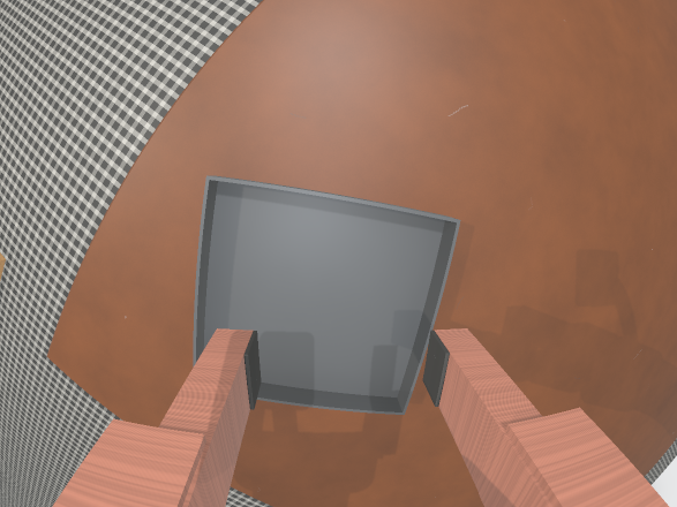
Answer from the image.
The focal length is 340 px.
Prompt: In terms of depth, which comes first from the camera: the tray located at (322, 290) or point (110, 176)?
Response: The tray located at (322, 290) sits closer.

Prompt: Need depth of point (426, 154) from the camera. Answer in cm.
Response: Roughly 20.5 cm.

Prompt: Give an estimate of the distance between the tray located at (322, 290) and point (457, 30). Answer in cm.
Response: Close to 20.0 cm.

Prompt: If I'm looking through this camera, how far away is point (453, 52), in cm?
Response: The camera is 19.1 cm from point (453, 52).

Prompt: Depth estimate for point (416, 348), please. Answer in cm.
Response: Estimated at 22.2 cm.

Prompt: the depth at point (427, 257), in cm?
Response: Roughly 21.6 cm from the viewpoint.

